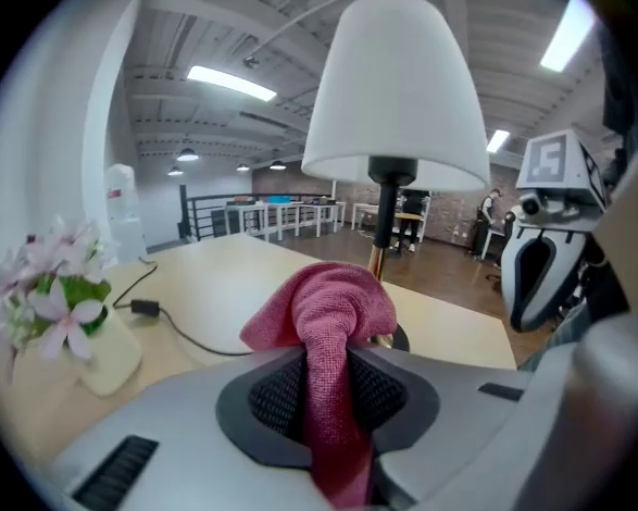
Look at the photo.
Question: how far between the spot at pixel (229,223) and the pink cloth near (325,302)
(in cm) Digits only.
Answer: 380.5

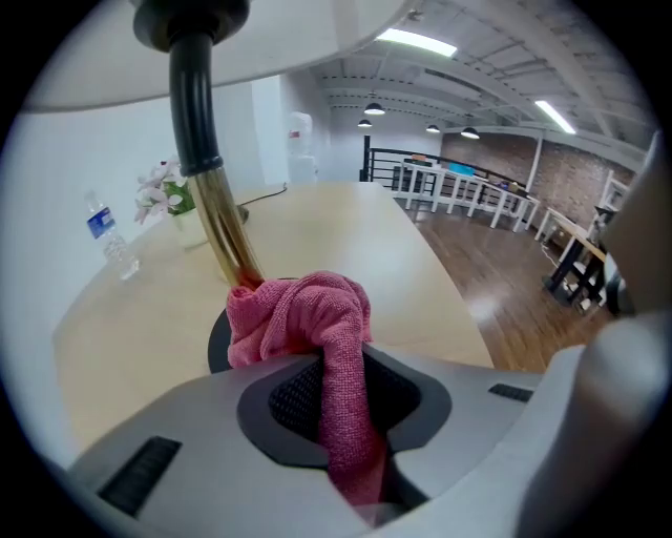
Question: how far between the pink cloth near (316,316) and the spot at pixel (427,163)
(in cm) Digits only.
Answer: 319.1

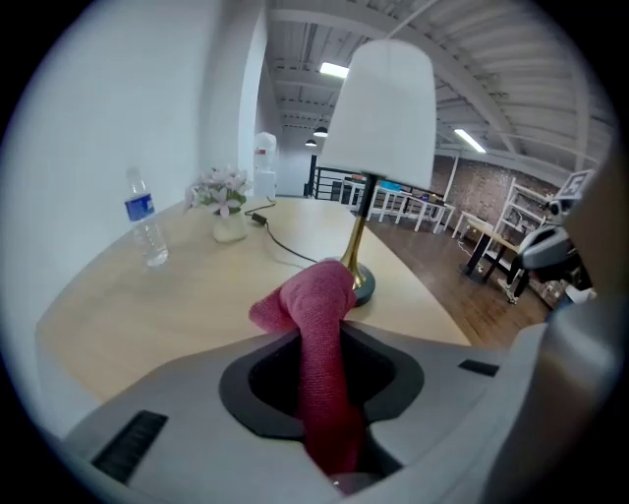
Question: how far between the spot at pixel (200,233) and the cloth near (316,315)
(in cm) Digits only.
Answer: 49.5

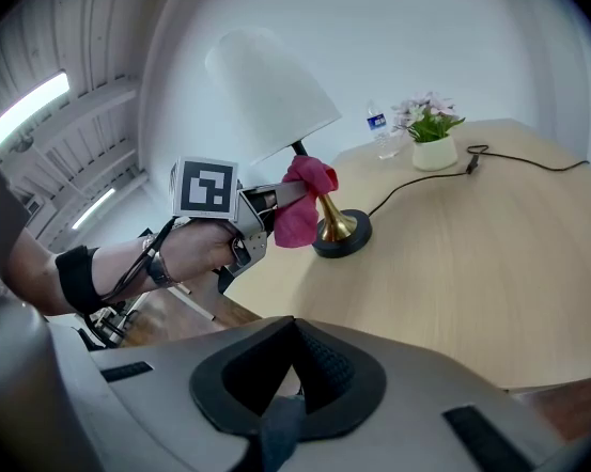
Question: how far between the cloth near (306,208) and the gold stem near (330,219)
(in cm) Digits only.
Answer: 8.0

